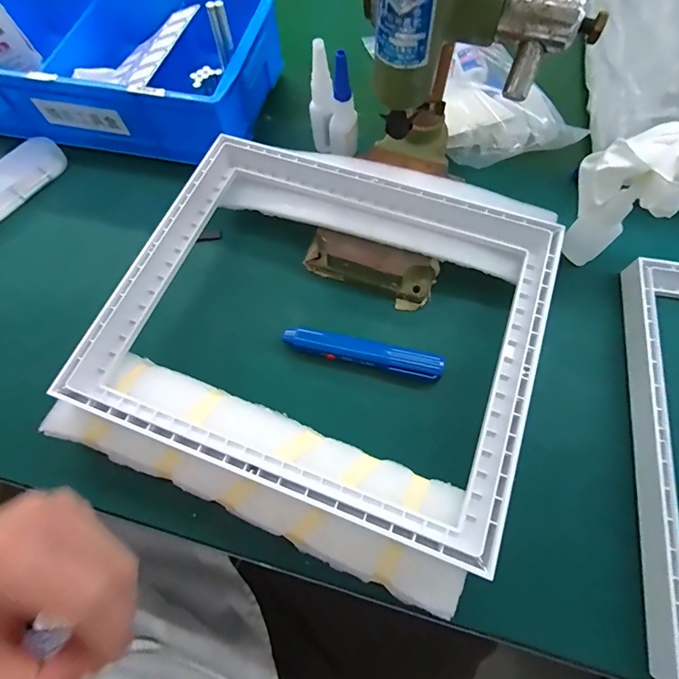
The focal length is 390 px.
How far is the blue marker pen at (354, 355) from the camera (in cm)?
34.7
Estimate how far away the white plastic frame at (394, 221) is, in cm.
30.9
